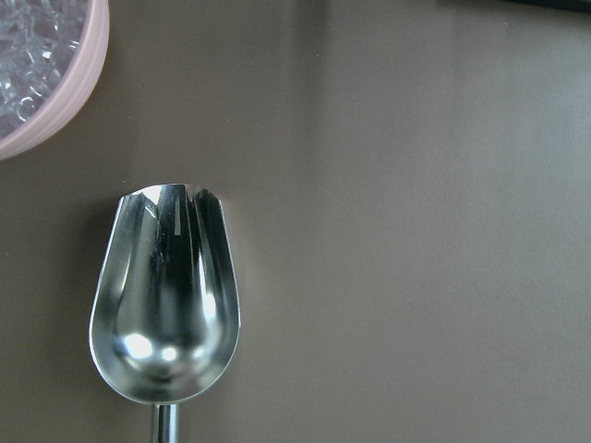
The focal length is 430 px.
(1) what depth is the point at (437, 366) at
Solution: About 32.7 cm.
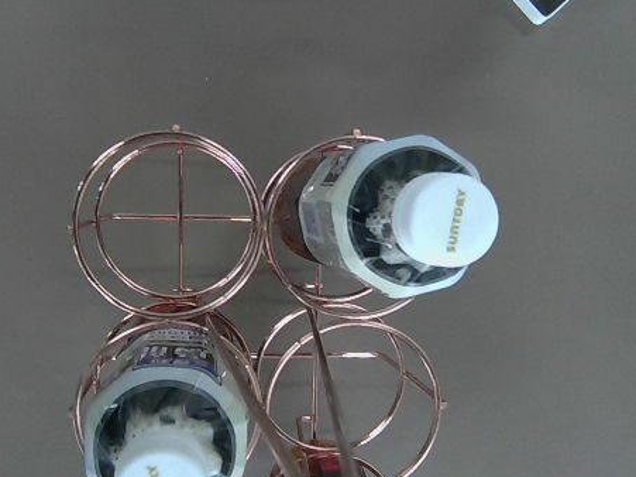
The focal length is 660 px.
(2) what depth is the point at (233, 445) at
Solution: About 27.4 cm.
